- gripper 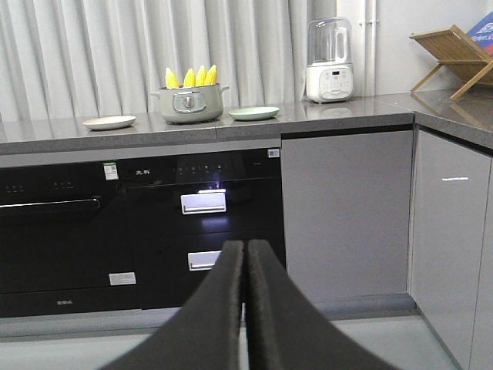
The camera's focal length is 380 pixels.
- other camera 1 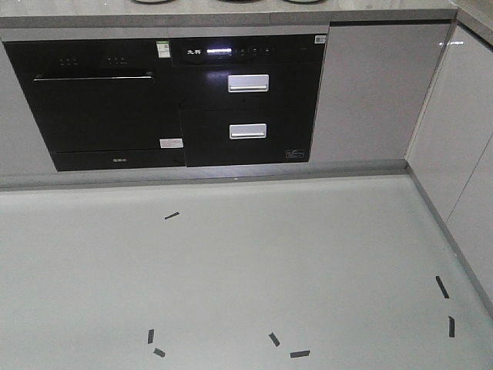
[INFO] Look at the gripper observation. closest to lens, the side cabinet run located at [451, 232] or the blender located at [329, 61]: The side cabinet run
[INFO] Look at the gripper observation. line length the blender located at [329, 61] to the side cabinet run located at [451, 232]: 0.94 metres
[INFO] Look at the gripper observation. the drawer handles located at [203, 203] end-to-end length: 0.16 metres
